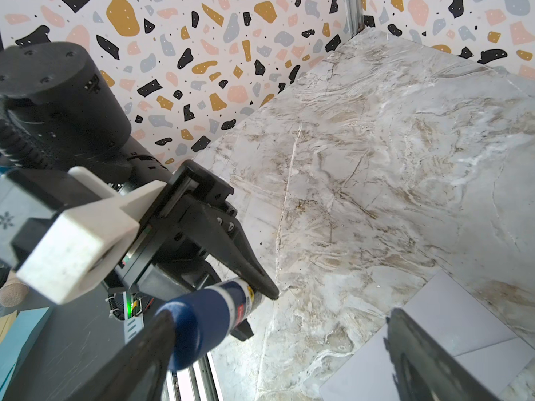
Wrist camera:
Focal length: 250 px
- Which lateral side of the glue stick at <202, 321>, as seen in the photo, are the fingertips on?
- right
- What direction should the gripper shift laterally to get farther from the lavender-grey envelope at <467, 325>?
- left
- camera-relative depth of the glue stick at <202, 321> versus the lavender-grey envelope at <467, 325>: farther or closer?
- closer
